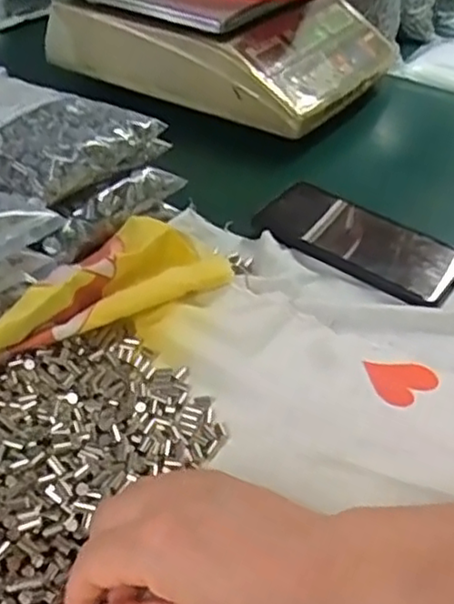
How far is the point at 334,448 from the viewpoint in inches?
14.67

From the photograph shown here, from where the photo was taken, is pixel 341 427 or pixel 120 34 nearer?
pixel 341 427

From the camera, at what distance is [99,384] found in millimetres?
398

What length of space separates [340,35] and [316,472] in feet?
1.85

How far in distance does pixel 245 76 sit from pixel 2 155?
0.958 feet

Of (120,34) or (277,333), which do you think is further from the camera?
(120,34)

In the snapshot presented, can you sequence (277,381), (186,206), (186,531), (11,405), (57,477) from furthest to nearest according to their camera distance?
(186,206)
(277,381)
(11,405)
(57,477)
(186,531)

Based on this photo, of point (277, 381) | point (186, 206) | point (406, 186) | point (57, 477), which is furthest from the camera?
point (406, 186)

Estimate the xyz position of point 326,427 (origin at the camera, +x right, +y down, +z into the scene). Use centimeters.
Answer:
(5.8, 7.4, 38.5)

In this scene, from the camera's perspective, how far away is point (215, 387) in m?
0.41

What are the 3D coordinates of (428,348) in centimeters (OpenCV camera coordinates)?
(13.5, 3.2, 44.2)

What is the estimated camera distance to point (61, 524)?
0.32m

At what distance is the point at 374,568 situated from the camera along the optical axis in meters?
0.26

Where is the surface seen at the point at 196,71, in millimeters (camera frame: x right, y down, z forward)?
(-30, -226, 669)

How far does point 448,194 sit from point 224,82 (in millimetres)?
245

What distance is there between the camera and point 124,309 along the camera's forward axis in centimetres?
44.0

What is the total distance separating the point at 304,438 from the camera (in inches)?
14.89

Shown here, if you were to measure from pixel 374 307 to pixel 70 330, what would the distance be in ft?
0.68

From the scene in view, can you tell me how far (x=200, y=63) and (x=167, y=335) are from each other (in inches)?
13.43

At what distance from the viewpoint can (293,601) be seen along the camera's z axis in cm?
24.9

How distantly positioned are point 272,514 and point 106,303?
21.0cm

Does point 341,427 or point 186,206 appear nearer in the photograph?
point 341,427

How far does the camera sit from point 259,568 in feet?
0.83
